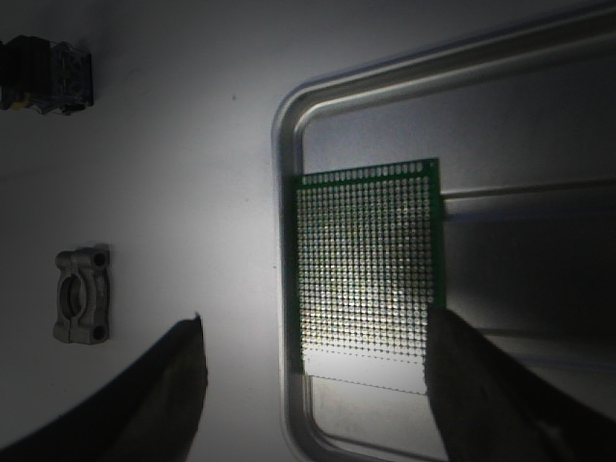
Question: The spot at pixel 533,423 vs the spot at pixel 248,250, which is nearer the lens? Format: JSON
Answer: {"value": "spot at pixel 533,423"}

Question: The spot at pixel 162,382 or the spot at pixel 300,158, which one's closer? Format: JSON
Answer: {"value": "spot at pixel 162,382"}

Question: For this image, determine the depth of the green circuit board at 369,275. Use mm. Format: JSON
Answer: {"value_mm": 173}

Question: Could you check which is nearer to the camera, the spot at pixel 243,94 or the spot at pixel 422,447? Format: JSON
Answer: {"value": "spot at pixel 422,447"}

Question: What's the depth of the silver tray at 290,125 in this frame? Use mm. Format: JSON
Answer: {"value_mm": 191}

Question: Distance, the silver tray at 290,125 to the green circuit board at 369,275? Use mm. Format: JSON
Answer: {"value_mm": 68}

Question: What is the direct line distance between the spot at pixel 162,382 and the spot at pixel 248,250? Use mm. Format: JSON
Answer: {"value_mm": 126}

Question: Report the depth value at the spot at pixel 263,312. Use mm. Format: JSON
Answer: {"value_mm": 206}

